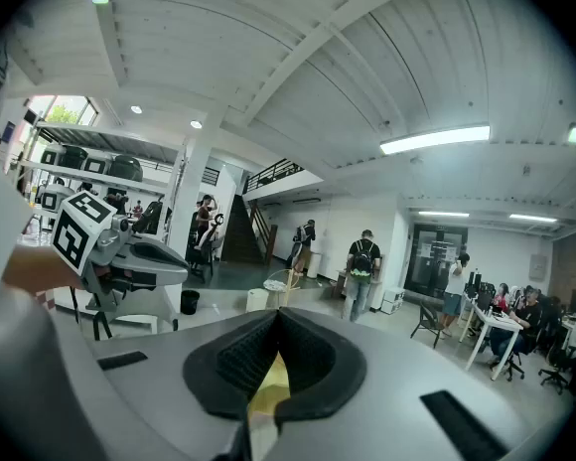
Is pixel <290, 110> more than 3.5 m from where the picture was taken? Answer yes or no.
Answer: No.
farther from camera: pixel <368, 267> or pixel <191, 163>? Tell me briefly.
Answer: Checking pixel <368, 267> against pixel <191, 163>, the farther from the camera turns out to be pixel <368, 267>.
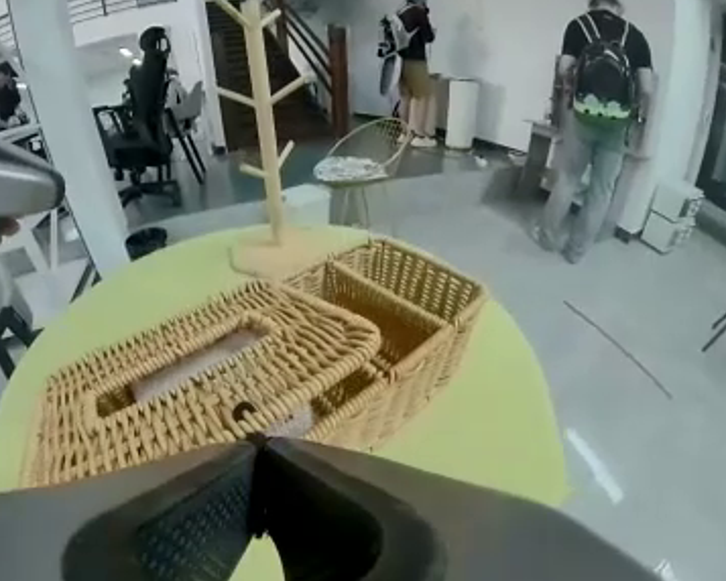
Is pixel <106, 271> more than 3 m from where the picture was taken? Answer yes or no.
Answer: No.
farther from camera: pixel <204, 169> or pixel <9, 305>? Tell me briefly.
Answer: Checking pixel <204, 169> against pixel <9, 305>, the farther from the camera turns out to be pixel <204, 169>.
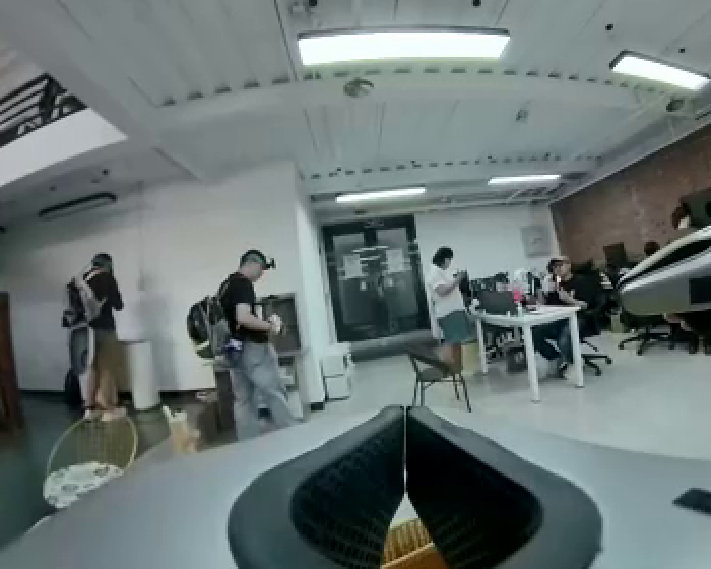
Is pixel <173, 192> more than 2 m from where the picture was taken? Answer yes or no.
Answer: Yes.
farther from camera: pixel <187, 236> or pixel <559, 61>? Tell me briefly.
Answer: Checking pixel <187, 236> against pixel <559, 61>, the farther from the camera turns out to be pixel <187, 236>.
